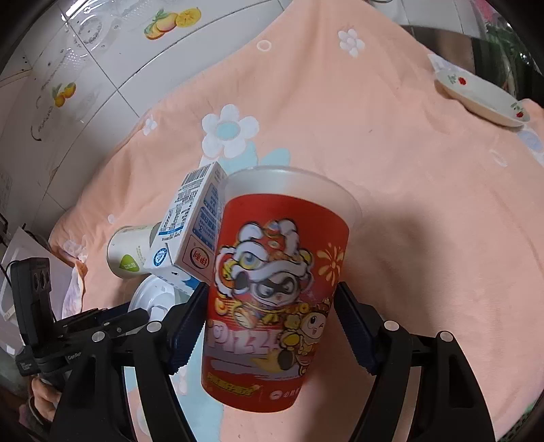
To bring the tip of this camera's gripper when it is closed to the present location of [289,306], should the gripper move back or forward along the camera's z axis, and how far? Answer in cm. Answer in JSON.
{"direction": "back", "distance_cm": 4.8}

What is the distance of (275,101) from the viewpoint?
0.908ft

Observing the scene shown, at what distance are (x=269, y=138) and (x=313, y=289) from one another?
10.13 inches

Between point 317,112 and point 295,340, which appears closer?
point 295,340

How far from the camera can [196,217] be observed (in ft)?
0.476

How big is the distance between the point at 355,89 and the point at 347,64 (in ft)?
0.139

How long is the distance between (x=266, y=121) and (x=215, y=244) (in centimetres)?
22.8

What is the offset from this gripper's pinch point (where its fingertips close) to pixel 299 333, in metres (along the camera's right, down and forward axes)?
(0.011, 0.007, -0.047)

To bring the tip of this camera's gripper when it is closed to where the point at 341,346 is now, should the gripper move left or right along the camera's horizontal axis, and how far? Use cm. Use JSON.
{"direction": "right", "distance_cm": 4.3}

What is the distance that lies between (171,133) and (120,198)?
6.89 inches

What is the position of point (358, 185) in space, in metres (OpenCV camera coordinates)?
(0.078, -0.042, 0.174)

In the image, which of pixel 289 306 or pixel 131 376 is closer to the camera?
pixel 289 306

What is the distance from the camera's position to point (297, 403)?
9.9cm

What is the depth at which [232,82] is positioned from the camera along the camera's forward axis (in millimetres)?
270

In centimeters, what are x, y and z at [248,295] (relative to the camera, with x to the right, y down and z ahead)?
(-0.9, 2.6, 8.2)

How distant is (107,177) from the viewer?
0.309 metres

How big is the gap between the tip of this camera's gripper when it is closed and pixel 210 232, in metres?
0.066

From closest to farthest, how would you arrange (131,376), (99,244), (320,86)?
(131,376) → (320,86) → (99,244)

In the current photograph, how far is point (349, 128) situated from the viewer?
0.224 metres

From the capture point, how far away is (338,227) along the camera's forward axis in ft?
0.320

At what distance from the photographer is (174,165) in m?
0.324

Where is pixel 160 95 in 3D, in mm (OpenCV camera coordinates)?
(-194, -239, 273)

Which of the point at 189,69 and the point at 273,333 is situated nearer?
the point at 273,333

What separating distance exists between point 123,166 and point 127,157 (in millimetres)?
19

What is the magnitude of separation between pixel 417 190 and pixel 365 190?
0.047 meters

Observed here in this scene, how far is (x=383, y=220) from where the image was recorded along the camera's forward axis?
0.475 ft

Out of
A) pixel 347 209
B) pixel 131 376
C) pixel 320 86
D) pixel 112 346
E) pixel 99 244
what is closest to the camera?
pixel 112 346
